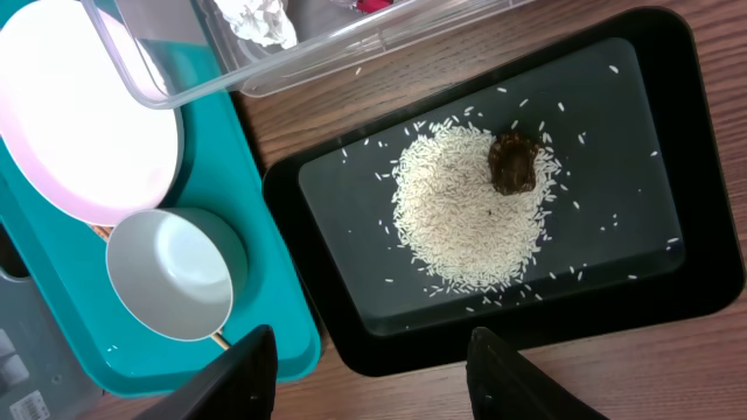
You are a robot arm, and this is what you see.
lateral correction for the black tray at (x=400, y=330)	right
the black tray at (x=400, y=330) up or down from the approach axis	down
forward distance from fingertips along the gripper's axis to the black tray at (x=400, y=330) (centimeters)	18.4
